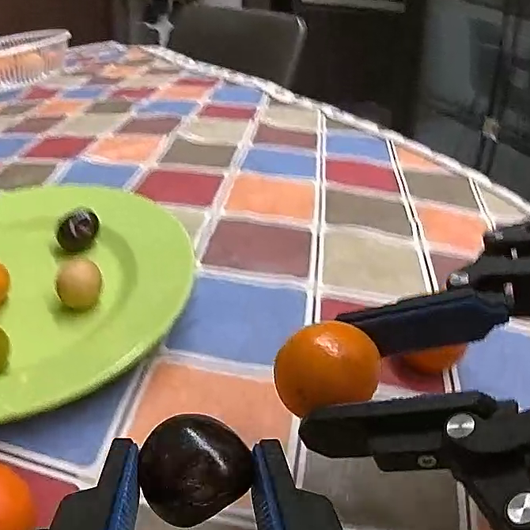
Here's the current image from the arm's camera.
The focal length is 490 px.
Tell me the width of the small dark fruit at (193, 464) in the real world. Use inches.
~1.1 inches
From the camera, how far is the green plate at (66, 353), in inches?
~9.1 inches
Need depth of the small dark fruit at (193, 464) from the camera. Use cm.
~11.3 centimeters
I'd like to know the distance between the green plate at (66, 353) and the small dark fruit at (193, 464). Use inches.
~5.3 inches
